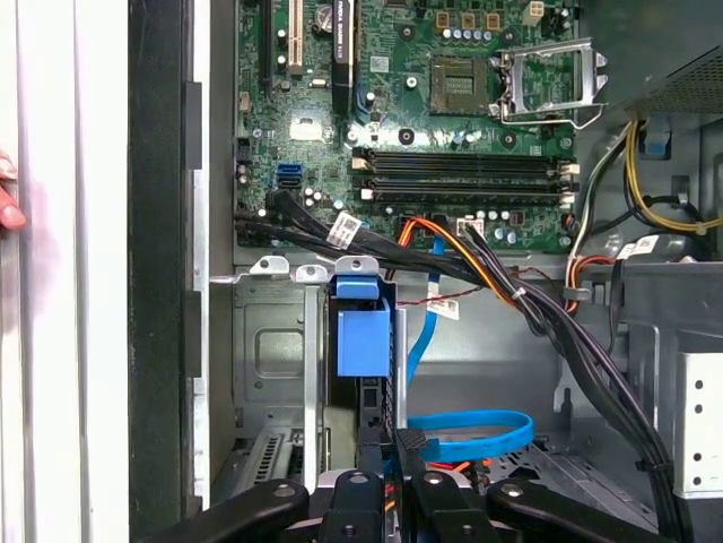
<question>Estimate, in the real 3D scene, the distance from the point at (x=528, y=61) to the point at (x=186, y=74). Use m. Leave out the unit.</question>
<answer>0.262</answer>
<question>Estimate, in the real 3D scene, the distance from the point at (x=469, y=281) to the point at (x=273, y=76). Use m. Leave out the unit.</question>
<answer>0.196</answer>
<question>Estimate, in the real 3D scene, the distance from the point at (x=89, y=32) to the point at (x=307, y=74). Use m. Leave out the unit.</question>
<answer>0.166</answer>
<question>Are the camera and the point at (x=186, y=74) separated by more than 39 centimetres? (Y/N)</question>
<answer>N</answer>
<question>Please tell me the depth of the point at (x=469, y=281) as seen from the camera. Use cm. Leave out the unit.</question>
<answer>27.6</answer>
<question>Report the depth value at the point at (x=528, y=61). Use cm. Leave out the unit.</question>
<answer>32.6</answer>
